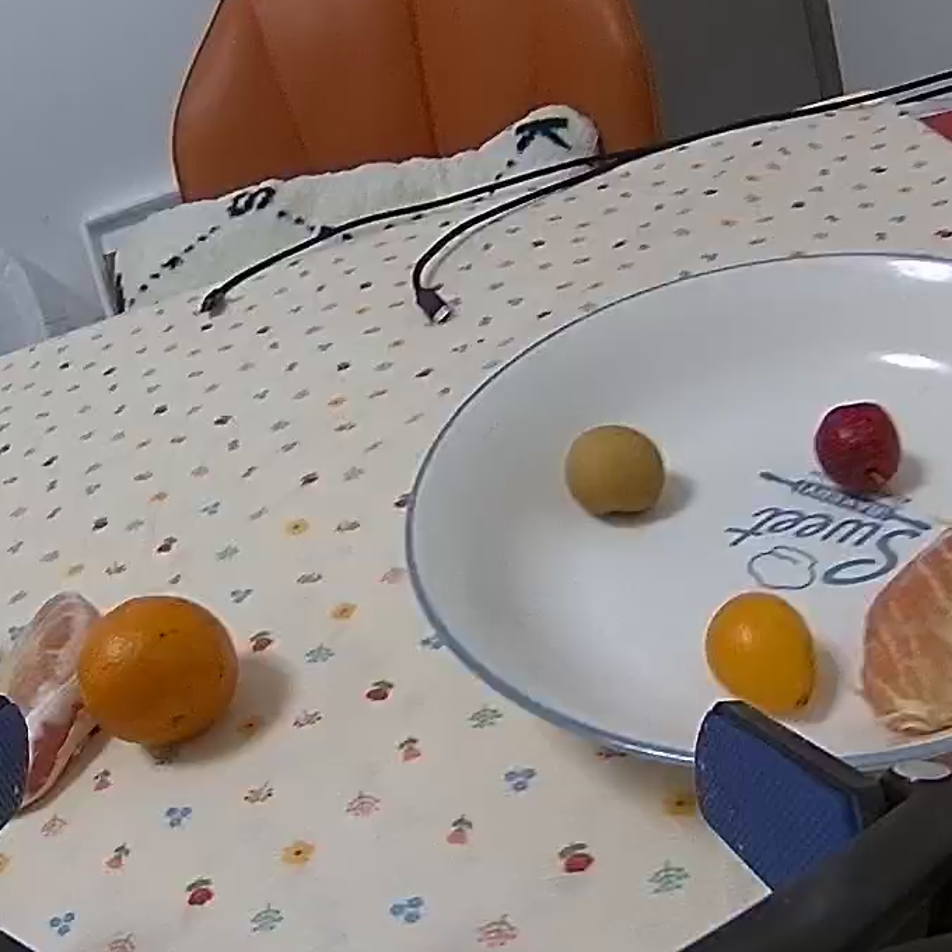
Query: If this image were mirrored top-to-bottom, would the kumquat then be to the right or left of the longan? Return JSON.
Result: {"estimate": "right"}
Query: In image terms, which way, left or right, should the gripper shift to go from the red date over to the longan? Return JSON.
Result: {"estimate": "left"}
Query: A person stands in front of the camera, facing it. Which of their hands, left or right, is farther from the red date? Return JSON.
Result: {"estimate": "right"}
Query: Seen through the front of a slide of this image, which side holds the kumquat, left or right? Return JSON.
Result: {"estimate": "right"}
